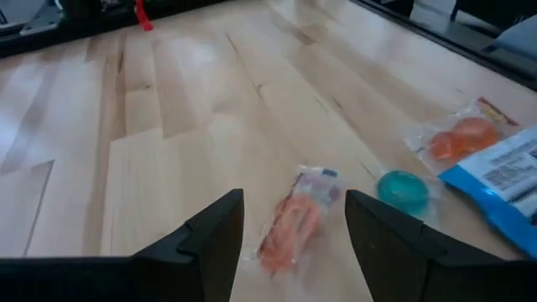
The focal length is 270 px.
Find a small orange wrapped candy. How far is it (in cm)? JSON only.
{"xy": [289, 228], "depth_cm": 15.0}
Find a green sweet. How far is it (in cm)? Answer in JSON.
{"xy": [403, 189], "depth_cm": 14.8}
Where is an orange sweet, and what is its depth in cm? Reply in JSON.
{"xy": [461, 139], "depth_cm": 17.2}
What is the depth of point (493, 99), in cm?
20.1
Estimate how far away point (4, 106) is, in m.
0.28
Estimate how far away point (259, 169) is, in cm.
18.2
